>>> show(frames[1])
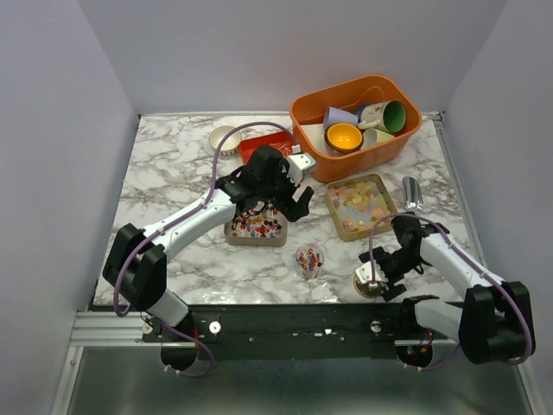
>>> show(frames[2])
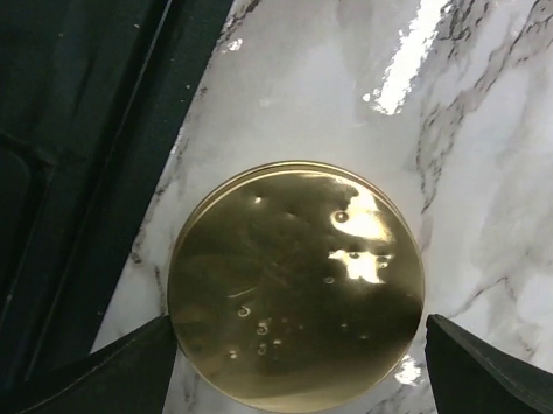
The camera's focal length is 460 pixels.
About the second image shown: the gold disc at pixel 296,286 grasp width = 7.9 cm
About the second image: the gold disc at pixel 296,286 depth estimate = 14.0 cm
